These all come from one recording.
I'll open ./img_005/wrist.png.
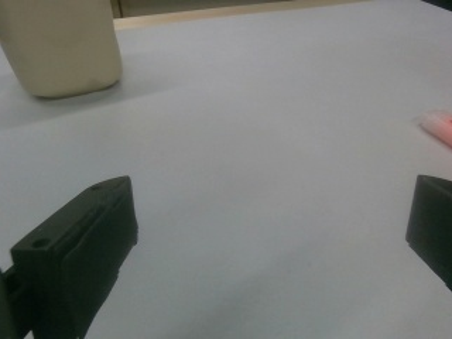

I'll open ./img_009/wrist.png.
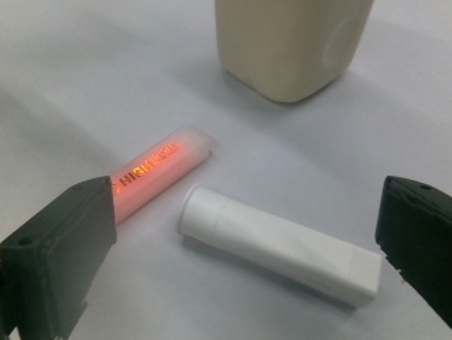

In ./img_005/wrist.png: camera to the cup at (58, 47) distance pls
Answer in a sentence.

It's 243 mm away.

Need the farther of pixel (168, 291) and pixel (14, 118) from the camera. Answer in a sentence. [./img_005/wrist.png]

Pixel (14, 118) sits farther back.

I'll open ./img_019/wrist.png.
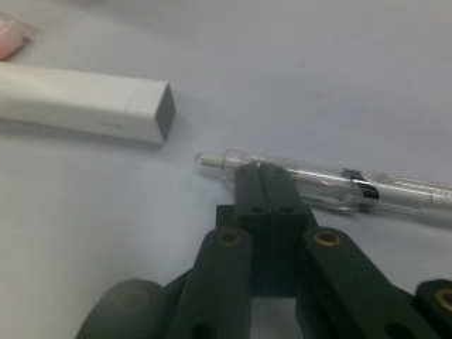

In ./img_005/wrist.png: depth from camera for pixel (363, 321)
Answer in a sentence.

Pixel (363, 321) sits about 144 mm away.

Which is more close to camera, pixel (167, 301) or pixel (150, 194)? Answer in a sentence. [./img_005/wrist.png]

It looks like pixel (167, 301) is nearer.

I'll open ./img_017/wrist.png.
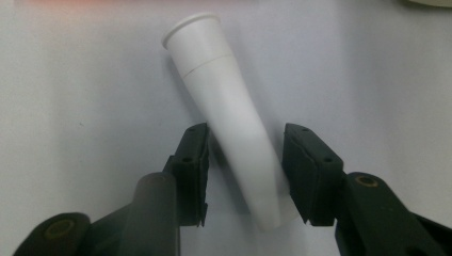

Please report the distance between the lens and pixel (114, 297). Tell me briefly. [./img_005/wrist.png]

Somewhere near 151 mm.

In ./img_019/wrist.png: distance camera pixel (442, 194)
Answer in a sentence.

It's about 107 mm away.

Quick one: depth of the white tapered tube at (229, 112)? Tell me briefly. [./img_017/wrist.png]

90 mm or so.

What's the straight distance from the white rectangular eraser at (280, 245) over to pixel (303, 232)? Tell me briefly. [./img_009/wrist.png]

Best guess: 12 mm.

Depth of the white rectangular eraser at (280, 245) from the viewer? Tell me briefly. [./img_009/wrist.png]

132 mm or so.

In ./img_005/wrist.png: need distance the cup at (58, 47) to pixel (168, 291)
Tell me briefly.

~206 mm

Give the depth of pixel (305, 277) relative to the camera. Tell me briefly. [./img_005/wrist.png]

Around 160 mm.

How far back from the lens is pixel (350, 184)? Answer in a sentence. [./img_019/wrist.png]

Its depth is about 107 mm.

